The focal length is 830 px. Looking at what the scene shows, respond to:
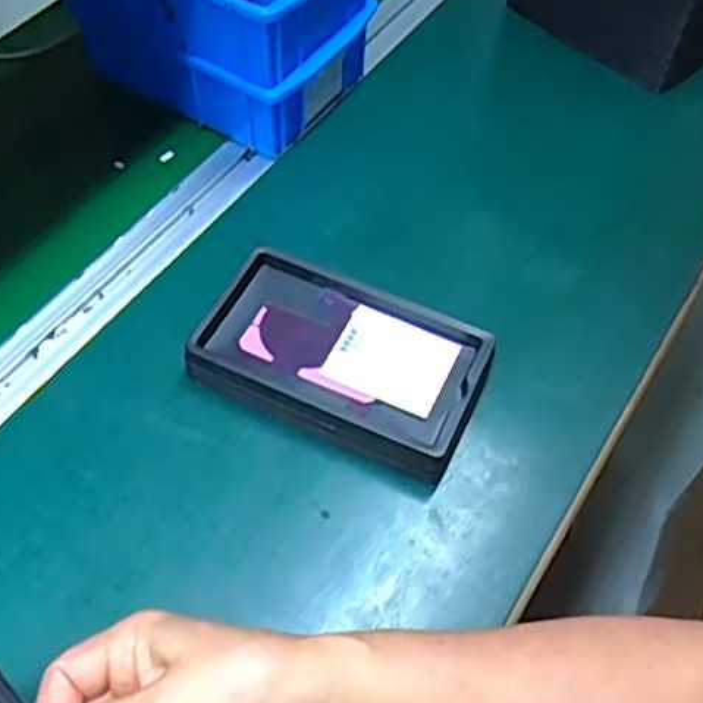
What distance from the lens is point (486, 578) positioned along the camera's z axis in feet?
1.443

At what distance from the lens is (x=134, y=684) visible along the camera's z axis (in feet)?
1.149

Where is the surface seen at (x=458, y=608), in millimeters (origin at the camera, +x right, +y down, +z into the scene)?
(55, 133, 428)

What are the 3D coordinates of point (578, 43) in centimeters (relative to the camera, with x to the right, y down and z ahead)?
(18.3, -24.8, 67.7)

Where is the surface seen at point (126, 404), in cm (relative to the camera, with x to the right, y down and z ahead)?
(-13.3, 3.1, 49.0)

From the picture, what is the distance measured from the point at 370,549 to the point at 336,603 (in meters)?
0.035

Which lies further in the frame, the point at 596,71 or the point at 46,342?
the point at 596,71

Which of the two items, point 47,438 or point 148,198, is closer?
point 47,438

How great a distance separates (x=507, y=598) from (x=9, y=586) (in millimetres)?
259

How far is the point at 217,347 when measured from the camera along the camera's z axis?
0.485 m

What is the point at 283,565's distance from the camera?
0.436 meters

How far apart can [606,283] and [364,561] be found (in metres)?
0.645

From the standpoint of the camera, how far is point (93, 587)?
425 millimetres

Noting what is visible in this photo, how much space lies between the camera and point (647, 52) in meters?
0.627

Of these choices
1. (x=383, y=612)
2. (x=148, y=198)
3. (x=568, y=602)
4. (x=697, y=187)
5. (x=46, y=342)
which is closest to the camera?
(x=383, y=612)

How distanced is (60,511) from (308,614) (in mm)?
147

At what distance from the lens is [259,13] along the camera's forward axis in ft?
1.671

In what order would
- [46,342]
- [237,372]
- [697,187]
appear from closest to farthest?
[237,372], [46,342], [697,187]

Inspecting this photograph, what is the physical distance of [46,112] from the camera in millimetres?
761

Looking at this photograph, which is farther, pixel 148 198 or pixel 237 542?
pixel 148 198

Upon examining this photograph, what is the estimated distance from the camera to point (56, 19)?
64.6cm

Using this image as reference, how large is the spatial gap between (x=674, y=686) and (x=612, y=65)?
49.1 centimetres

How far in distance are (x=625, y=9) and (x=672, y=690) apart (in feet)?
1.492
